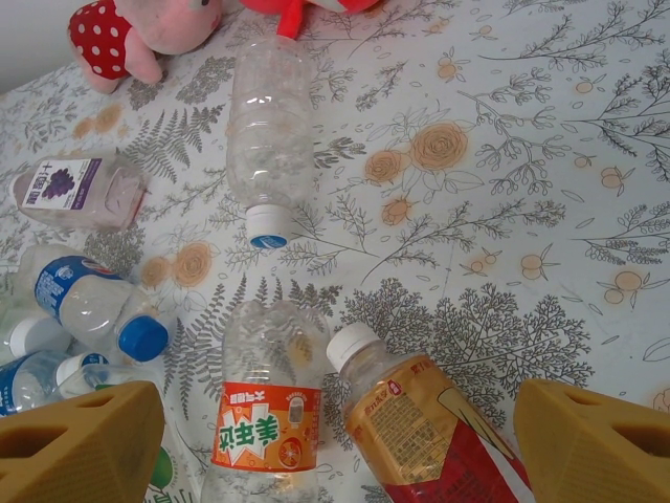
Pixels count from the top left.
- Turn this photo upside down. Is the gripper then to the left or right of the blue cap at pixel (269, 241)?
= left
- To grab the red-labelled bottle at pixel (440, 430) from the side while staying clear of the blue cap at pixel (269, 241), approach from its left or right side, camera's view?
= right
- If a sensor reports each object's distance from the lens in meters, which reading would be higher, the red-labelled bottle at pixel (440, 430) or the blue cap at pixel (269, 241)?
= the blue cap
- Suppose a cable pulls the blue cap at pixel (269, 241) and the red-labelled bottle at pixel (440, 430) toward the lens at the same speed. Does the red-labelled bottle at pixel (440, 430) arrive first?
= yes
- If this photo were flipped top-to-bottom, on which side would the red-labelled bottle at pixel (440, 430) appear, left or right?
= right
